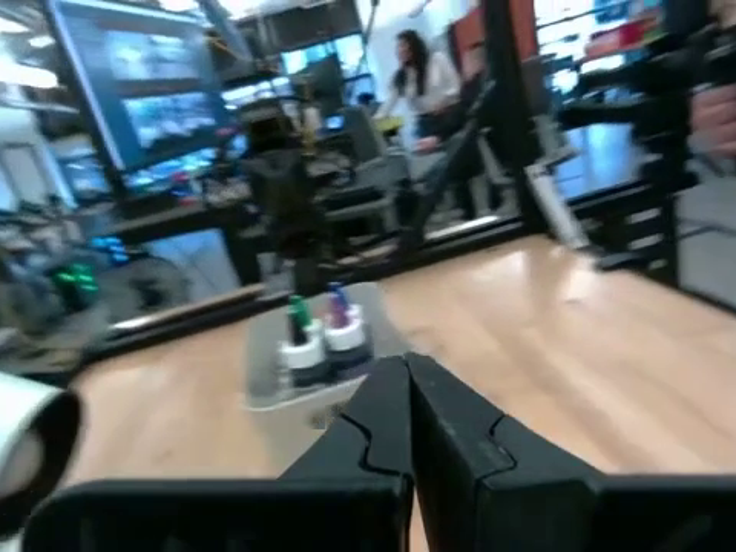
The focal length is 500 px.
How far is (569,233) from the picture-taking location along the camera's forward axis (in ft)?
2.340

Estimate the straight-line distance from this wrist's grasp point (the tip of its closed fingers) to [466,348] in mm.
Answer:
420

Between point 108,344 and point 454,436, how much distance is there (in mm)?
830

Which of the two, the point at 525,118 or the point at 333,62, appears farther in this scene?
the point at 333,62

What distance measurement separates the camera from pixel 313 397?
1.108 feet

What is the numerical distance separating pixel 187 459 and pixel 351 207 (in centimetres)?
69.5

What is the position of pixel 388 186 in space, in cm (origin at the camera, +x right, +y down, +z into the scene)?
(4.4, -19.3, 107.8)

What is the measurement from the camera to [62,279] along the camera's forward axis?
4.187 metres

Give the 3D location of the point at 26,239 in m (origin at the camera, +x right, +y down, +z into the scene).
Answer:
(-2.912, -0.307, 4.128)

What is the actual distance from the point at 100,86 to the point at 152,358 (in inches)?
32.51

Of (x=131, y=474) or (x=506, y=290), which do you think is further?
(x=506, y=290)

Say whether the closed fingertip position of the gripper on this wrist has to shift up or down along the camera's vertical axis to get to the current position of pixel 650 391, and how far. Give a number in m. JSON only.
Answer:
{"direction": "down", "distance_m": 0.068}

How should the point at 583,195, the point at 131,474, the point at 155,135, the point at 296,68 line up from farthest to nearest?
the point at 296,68 > the point at 155,135 > the point at 583,195 > the point at 131,474

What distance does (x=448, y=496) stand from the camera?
74mm

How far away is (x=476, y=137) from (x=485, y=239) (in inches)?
6.32

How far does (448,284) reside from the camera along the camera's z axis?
2.278 feet

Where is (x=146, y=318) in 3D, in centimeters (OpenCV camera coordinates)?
(-39.1, 7.5, 86.3)

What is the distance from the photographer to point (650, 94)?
29.90 inches

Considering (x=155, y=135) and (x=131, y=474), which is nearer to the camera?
(x=131, y=474)

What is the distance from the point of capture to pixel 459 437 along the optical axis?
0.069m

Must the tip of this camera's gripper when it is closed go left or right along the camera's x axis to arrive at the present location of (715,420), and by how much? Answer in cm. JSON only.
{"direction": "right", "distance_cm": 22.9}

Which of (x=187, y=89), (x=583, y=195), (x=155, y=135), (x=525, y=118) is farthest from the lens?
(x=187, y=89)

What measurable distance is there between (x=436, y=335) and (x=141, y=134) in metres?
1.107

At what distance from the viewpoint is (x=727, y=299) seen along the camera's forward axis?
1.540ft

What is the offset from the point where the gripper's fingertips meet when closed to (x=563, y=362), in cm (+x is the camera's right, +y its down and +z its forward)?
(16.8, 5.7, 33.8)

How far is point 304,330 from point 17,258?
4.669 metres

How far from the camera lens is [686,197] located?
829mm
